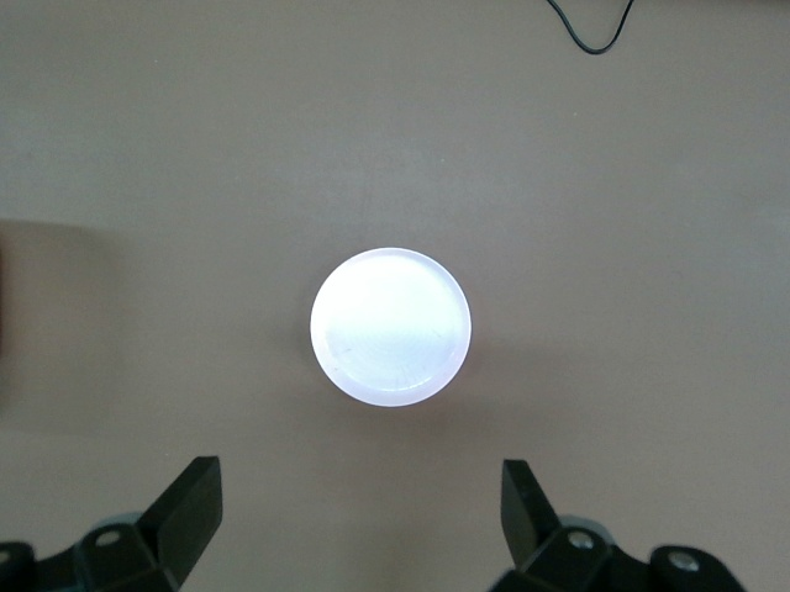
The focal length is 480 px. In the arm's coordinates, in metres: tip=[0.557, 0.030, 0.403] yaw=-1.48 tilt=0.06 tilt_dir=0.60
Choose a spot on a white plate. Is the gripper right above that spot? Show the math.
White plate: at (390, 323)
Where the gripper would land: (396, 326)
Offset right in the image ≈ -0.007 m
Offset up in the image ≈ 0.004 m
Image right, in the arm's axes = (cos(yaw), sin(yaw)) = (cos(-1.48), sin(-1.48)) = (0.091, -0.996)
Image up, in the arm's axes = (-sin(yaw), cos(yaw)) = (0.996, 0.091)
Move = offset right · image right + offset up · image up = -0.007 · (0.091, -0.996) + 0.004 · (0.996, 0.091) = (0.003, 0.007) m
New position = tip + move = (0.557, 0.030) + (0.003, 0.007) = (0.560, 0.037) m
Distance to move = √(0.003² + 0.007²) = 0.008 m
Lined up (within 0.02 m)? 0.008 < 0.02, so yes
